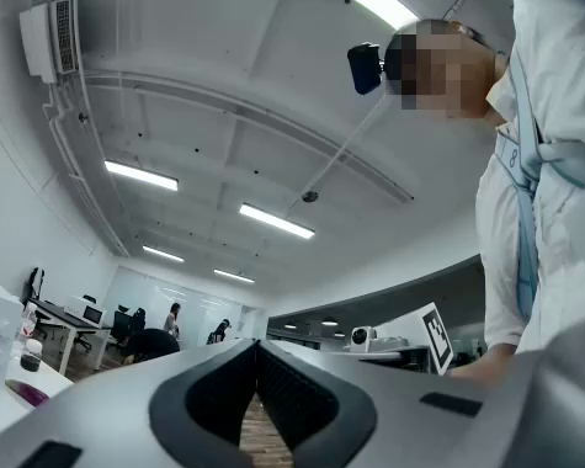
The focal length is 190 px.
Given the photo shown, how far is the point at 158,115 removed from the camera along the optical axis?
205.9 cm

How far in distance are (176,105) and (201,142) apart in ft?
2.173

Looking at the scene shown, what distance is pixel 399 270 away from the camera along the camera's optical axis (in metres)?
2.785

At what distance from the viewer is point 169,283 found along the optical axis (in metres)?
4.597

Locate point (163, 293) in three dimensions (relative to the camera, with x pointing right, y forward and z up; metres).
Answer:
(-3.714, 4.390, -1.716)

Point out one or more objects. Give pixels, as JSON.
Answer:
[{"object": "eggplant", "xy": [28, 395]}]

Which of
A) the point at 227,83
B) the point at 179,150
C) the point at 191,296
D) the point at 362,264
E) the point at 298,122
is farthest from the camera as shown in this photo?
the point at 191,296

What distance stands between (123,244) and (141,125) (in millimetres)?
4021

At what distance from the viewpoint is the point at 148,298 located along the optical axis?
4.108m

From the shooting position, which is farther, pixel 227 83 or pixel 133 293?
pixel 133 293

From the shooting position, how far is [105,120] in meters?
1.891

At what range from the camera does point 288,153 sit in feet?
8.871

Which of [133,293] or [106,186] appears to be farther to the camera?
[133,293]

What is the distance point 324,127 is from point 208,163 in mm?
1900

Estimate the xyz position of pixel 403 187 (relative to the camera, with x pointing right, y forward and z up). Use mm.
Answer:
(1726, 2769, 725)

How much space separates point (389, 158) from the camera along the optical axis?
2406mm

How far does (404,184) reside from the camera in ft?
8.885

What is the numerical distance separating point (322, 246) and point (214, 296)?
348.3 cm
